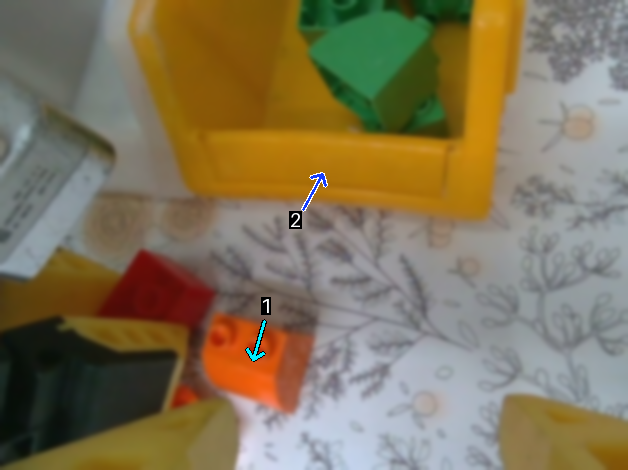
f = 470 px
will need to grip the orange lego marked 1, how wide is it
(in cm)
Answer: 4.1
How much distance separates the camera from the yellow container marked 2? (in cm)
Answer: 16.9
